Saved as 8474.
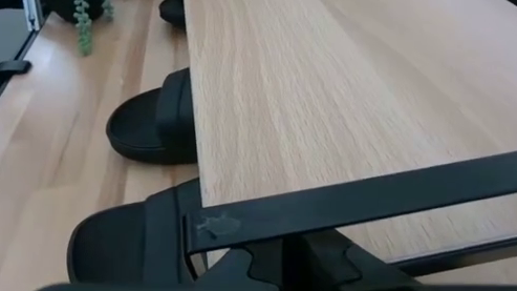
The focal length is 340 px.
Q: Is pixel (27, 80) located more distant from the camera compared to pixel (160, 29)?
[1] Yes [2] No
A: [2]
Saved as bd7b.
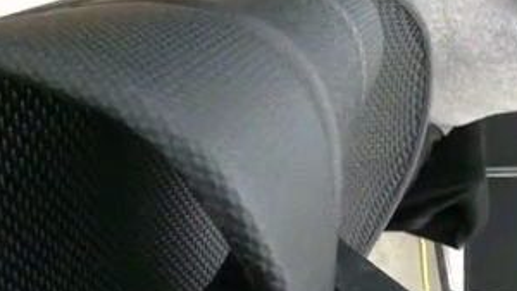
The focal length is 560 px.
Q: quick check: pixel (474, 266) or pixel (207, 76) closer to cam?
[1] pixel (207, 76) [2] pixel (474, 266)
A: [1]
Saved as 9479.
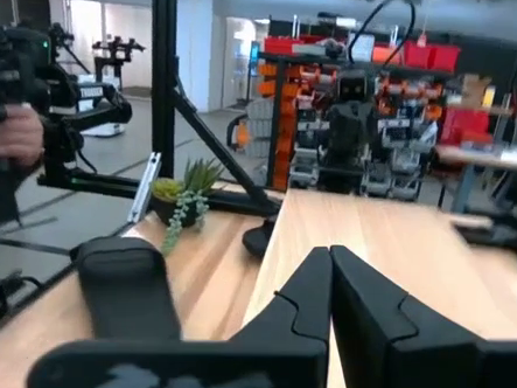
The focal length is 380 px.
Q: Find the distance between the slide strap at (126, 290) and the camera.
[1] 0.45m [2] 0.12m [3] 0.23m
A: [1]
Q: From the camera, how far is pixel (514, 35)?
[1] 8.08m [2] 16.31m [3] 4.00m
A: [3]
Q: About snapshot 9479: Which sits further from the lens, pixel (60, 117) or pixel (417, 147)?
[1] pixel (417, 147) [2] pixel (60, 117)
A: [1]
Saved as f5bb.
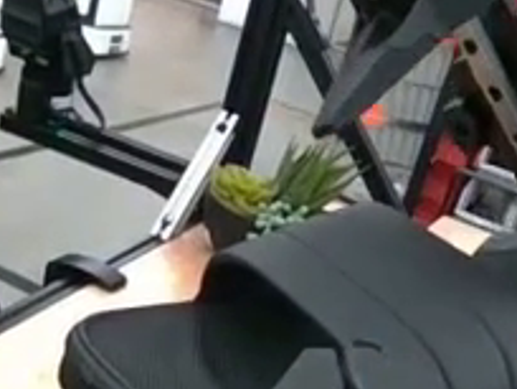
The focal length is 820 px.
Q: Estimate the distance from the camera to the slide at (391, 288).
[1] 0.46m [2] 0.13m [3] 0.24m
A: [3]
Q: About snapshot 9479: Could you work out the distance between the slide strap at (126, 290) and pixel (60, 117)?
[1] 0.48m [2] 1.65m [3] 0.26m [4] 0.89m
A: [1]
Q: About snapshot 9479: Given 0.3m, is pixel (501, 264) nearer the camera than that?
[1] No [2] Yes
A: [1]
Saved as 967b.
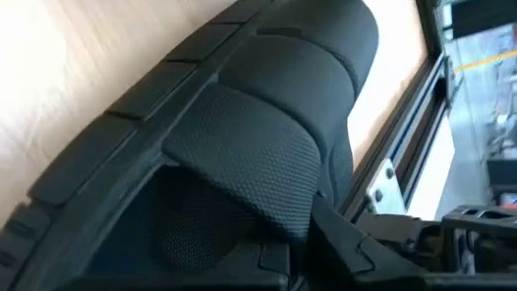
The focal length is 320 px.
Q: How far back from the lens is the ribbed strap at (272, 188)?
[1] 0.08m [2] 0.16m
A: [1]
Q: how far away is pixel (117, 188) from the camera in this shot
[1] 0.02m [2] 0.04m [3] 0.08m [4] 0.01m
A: [3]
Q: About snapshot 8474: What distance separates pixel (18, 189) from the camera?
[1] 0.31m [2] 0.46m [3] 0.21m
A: [1]
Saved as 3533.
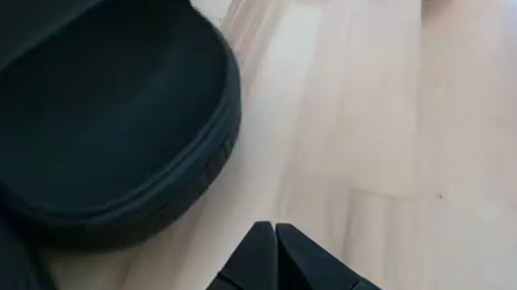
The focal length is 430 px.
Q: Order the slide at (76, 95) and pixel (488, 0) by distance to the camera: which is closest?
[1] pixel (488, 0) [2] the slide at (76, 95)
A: [2]
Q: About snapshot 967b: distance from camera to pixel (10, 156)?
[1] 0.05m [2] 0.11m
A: [2]
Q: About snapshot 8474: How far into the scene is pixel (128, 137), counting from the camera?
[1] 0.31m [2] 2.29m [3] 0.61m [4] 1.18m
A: [1]
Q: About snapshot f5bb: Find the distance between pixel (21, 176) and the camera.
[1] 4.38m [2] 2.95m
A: [2]
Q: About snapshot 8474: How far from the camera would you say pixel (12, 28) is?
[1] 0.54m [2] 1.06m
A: [1]
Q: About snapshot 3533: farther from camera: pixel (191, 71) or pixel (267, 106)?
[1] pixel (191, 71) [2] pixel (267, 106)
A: [2]
